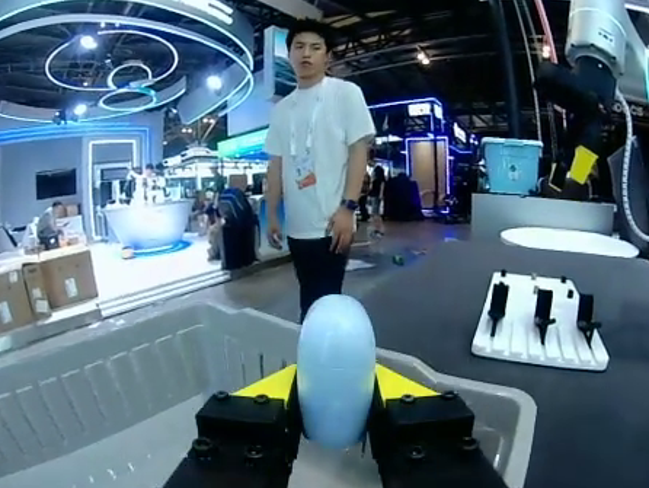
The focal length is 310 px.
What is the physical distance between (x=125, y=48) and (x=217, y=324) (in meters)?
5.107

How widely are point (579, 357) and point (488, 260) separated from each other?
1.477 feet

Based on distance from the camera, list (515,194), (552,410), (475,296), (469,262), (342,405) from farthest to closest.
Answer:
(515,194) → (469,262) → (475,296) → (552,410) → (342,405)

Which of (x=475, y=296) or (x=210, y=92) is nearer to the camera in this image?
(x=475, y=296)

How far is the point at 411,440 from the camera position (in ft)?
0.214

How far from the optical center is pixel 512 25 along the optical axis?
3.128 meters

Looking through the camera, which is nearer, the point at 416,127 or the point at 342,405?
the point at 342,405

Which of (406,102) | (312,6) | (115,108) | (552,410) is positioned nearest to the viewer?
(552,410)

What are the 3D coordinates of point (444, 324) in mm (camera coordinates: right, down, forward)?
(140, 93, 329)

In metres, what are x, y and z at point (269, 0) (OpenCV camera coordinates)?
(-0.677, -2.912, 2.776)

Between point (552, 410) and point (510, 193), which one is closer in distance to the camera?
point (552, 410)

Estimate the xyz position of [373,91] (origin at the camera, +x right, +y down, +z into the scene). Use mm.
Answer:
(1020, -3279, 5935)

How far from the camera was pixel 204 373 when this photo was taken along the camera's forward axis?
221 millimetres

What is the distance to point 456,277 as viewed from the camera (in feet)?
1.688

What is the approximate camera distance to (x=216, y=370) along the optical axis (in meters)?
0.221

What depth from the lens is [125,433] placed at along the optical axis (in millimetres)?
154

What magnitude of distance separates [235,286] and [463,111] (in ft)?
17.615

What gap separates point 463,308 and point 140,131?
6260 millimetres

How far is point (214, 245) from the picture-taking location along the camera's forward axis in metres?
3.301

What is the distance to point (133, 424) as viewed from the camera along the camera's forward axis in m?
0.164

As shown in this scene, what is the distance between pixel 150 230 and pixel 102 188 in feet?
6.504

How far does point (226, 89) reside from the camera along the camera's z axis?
176.30 inches

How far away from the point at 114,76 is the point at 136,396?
5648 millimetres
